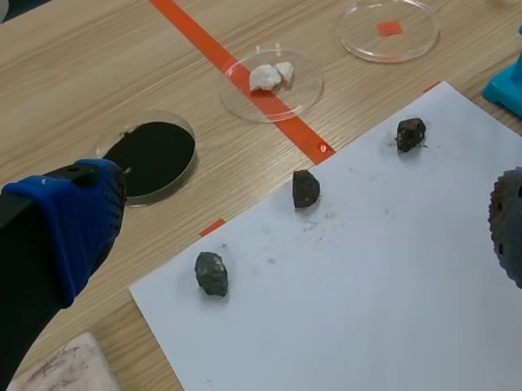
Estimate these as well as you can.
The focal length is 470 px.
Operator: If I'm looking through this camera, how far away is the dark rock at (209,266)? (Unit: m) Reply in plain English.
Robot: The dark rock at (209,266) sits about 0.297 metres away.
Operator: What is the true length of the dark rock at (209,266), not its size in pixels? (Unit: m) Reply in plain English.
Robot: I make the dark rock at (209,266) about 0.027 metres.
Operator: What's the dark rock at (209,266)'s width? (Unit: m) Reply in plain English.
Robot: Roughly 0.019 metres.
